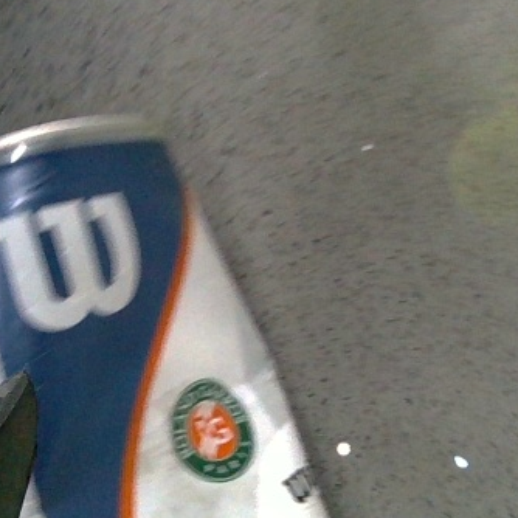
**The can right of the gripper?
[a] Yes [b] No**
[b] No

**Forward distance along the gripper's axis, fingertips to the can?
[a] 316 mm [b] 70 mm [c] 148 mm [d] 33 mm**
[d] 33 mm

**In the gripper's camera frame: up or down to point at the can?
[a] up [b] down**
[b] down

